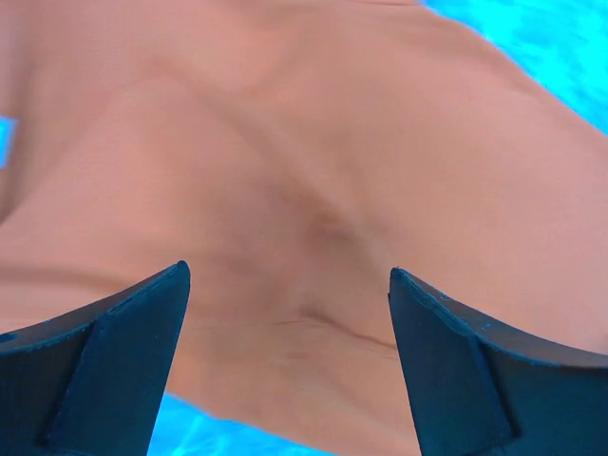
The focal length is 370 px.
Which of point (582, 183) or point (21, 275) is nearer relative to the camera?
point (21, 275)

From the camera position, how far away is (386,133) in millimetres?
269

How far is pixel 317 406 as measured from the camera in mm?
287

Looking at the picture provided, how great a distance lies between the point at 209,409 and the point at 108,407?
0.196 metres

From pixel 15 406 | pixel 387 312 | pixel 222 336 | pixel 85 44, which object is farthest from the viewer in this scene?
pixel 387 312

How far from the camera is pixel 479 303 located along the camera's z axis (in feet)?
1.023

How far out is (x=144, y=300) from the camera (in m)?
0.109

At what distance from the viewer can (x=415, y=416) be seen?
0.377 feet

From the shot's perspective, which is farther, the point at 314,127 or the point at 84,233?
the point at 314,127

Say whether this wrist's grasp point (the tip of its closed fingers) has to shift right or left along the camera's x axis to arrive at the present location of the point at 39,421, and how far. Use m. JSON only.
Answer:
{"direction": "left", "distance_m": 0.042}

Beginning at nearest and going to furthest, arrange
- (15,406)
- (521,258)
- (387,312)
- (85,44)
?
1. (15,406)
2. (85,44)
3. (387,312)
4. (521,258)

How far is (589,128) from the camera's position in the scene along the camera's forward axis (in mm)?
316

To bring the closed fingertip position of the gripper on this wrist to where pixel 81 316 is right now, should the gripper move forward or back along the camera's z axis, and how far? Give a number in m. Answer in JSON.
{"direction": "back", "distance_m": 0.059}

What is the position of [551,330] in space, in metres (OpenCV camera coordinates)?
(0.228, 0.092, 0.338)

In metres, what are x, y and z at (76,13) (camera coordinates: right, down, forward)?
(-0.129, -0.124, 0.210)

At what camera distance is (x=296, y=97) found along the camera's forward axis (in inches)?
9.80

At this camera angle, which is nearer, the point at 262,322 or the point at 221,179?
the point at 221,179

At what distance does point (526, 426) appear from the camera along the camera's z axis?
6.1 cm

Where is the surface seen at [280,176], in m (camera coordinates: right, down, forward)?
(-0.015, -0.037, 0.254)

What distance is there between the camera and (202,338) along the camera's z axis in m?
0.257

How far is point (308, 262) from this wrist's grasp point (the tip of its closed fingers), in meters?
0.119

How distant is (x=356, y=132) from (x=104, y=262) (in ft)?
0.620

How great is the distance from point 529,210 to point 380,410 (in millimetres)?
209

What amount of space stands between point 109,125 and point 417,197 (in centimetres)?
21.6

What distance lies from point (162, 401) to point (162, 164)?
6.40 inches

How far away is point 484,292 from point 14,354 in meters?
0.323

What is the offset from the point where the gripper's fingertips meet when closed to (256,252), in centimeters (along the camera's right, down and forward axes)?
(-2.6, -0.3, 10.8)
